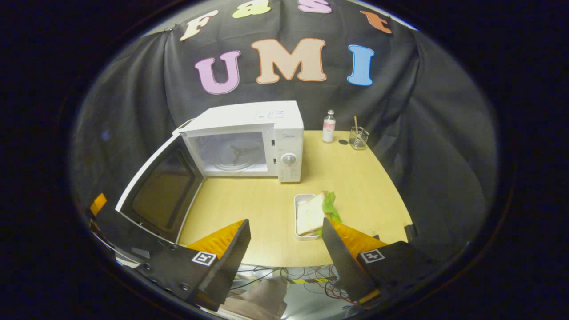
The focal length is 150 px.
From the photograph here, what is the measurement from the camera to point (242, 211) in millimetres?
436

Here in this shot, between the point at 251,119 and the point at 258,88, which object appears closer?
the point at 251,119

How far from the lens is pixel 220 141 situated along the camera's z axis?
0.657m

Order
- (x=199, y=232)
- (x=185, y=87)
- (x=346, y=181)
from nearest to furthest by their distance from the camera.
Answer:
1. (x=199, y=232)
2. (x=346, y=181)
3. (x=185, y=87)

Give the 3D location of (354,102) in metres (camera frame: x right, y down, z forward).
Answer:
(0.396, -0.401, 0.677)

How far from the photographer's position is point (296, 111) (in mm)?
462

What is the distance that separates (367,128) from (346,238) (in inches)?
35.66

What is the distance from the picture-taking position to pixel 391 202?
1.358 feet

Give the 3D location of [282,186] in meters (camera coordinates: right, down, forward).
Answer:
(-0.010, 0.095, 0.518)

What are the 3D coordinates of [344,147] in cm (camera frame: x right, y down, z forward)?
(31.1, -9.6, 70.0)

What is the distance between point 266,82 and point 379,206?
828 mm

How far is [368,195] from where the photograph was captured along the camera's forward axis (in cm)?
45.5

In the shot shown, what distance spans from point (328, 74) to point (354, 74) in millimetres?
149

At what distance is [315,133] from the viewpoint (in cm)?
82.7

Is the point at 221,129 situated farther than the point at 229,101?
No

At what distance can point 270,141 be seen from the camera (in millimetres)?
430

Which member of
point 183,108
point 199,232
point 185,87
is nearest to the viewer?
point 199,232

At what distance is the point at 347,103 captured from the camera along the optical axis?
687 millimetres

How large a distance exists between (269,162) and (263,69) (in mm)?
555

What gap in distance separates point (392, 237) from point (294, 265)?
0.332 m

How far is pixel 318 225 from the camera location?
310 millimetres

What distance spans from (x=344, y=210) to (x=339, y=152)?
355 millimetres

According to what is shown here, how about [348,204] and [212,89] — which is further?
[212,89]
